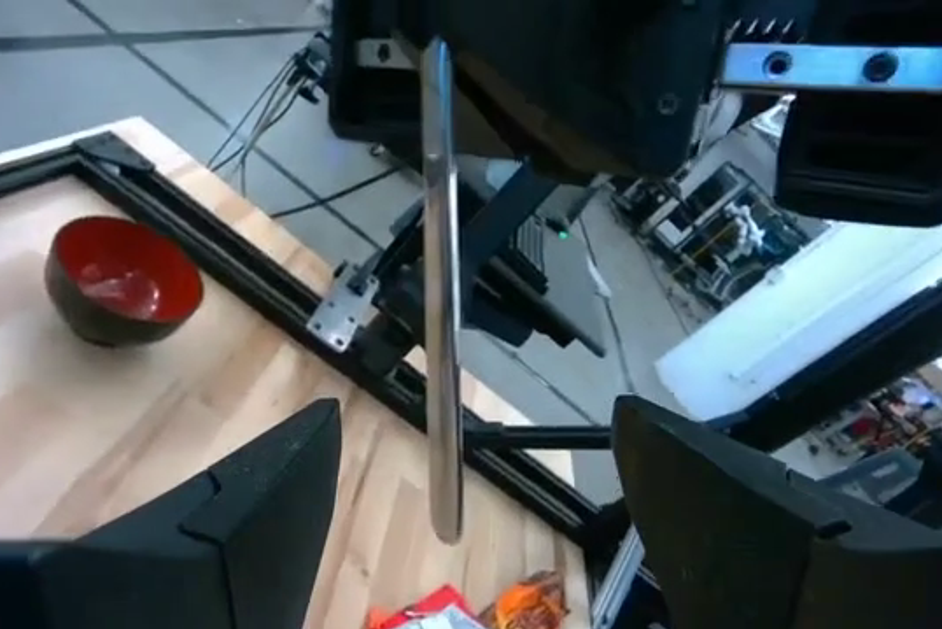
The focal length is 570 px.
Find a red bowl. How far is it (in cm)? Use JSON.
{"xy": [125, 282], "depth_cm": 47.9}
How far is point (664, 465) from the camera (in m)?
0.086
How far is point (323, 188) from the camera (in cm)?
296.5
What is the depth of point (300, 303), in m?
0.652
